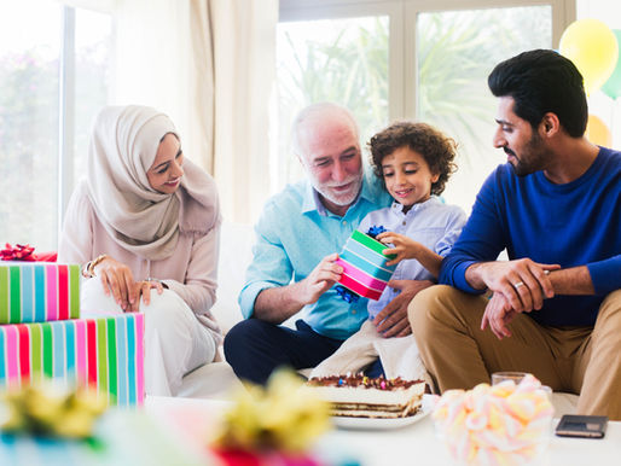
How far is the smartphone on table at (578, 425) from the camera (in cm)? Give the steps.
Edges: (556, 425), (606, 428)
Actual span: about 8.1 cm
Span in the image = sqrt((606 - 556)^2 + (428 - 425)^2) = 50 px
Focal length: about 750 px
Depth = focal length * actual span / span in the image = 750 * 8.1 / 50 = 121.5 cm
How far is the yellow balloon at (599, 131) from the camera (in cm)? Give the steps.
Edges: (597, 116), (597, 145)
Actual span: about 12.9 cm
Span in the image = 145 - 116 = 29 px
Depth = focal length * actual span / span in the image = 750 * 12.9 / 29 = 333.6 cm
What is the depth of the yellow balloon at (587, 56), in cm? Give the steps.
Edges: (573, 22), (609, 77)
Actual span: about 27.0 cm
Span in the image = sqrt((609 - 573)^2 + (77 - 22)^2) = 66 px
Depth = focal length * actual span / span in the image = 750 * 27.0 / 66 = 306.8 cm
